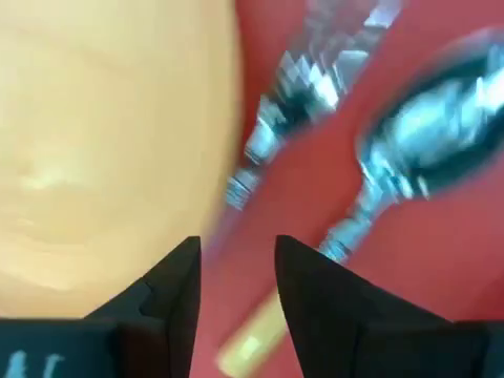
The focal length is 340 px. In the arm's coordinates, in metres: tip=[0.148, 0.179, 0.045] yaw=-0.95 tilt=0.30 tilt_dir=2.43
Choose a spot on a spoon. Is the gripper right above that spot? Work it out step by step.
Spoon: at (443, 116)
Where the gripper would land: (259, 190)
Gap right in the image ≈ 0.061 m
Gap up in the image ≈ 0.037 m
Image right, in the arm's axes = (cos(yaw), sin(yaw)) = (cos(-0.95), sin(-0.95)) = (0.582, -0.813)
Image up, in the arm's axes = (-sin(yaw), cos(yaw)) = (0.813, 0.582)
Move = gap right × image right + gap up × image up = 0.061 × (0.582, -0.813) + 0.037 × (0.813, 0.582) = (0.066, -0.028) m
New position = tip + move = (0.148, 0.179) + (0.066, -0.028) = (0.214, 0.151) m
Length of the move = √(0.066² + (-0.028)²) = 0.072 m
Lined up (within 0.02 m)? 0.072 ≥ 0.02, so no
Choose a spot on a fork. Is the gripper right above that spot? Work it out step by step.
Fork: at (296, 85)
Where the gripper would land: (259, 190)
Gap right in the image ≈ 0.010 m
Gap up in the image ≈ 0.045 m
Image right, in the arm's axes = (cos(yaw), sin(yaw)) = (cos(-0.95), sin(-0.95)) = (0.582, -0.813)
Image up, in the arm's axes = (-sin(yaw), cos(yaw)) = (0.813, 0.582)
Move = gap right × image right + gap up × image up = 0.010 × (0.582, -0.813) + 0.045 × (0.813, 0.582) = (0.042, 0.018) m
New position = tip + move = (0.148, 0.179) + (0.042, 0.018) = (0.190, 0.197) m
Length of the move = √(0.042² + 0.018²) = 0.046 m
Lined up (within 0.02 m)? 0.046 ≥ 0.02, so no
